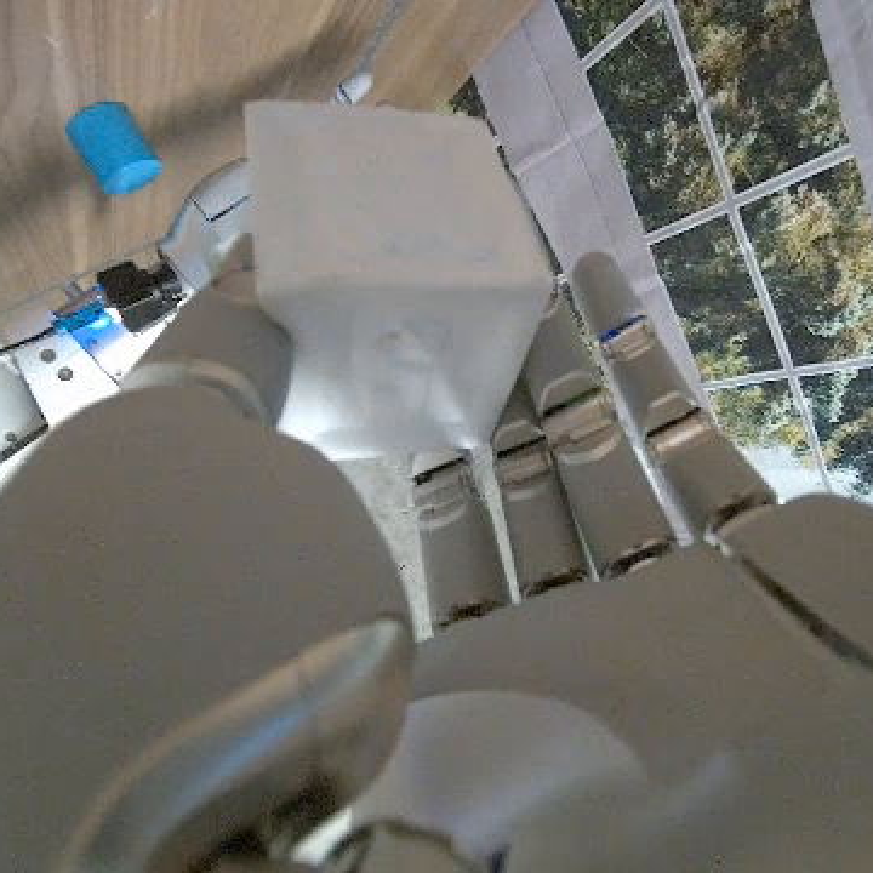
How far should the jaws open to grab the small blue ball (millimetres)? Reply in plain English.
A grasp on the small blue ball requires a jaw opening of about 38 mm.
